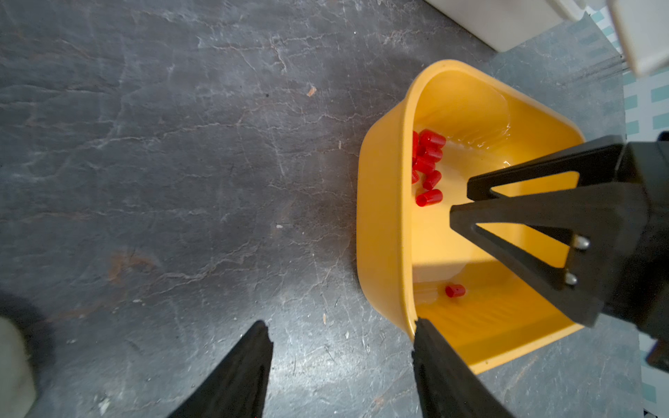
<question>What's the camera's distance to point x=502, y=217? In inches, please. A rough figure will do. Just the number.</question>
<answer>5</answer>
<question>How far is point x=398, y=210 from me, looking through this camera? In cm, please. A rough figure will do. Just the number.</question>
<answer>12</answer>
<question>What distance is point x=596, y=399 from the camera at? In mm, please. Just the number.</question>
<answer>345</answer>
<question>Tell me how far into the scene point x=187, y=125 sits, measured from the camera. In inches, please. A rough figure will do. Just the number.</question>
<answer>5</answer>
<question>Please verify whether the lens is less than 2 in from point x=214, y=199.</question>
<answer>No.</answer>
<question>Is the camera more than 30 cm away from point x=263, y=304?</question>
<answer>No.</answer>
